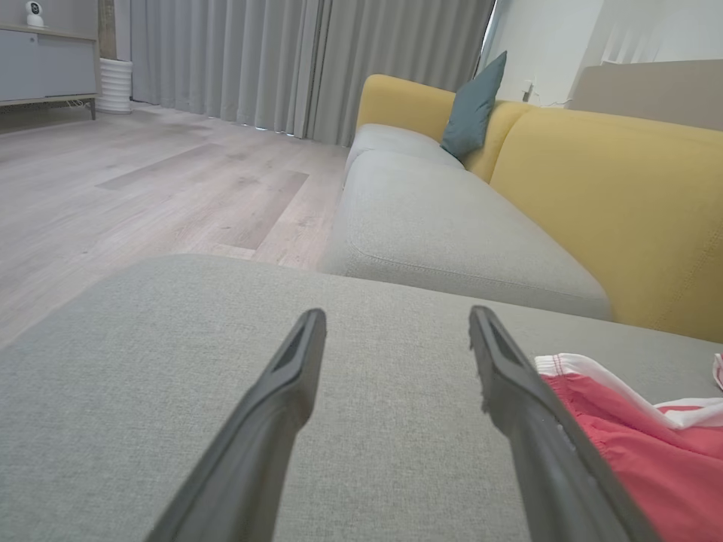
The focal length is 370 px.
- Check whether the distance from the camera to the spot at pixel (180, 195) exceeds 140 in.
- No
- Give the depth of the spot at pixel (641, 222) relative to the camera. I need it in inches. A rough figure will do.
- 28 in
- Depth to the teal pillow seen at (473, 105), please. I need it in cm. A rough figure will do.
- 181 cm
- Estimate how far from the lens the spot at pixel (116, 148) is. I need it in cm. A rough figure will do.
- 210 cm
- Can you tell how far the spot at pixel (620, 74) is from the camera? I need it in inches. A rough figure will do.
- 53 in
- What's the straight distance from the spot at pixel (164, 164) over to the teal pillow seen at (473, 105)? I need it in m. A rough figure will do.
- 1.59 m
